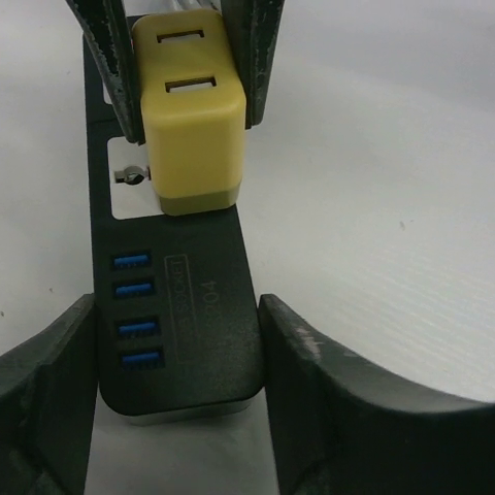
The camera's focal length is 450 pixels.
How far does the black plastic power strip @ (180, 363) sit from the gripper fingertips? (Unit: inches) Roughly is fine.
1 in.
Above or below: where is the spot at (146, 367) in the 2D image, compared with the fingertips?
Below.
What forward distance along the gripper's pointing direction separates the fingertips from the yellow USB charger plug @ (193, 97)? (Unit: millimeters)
16 mm.
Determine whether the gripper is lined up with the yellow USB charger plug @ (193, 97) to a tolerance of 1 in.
No.
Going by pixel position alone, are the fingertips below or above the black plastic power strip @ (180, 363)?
Above.
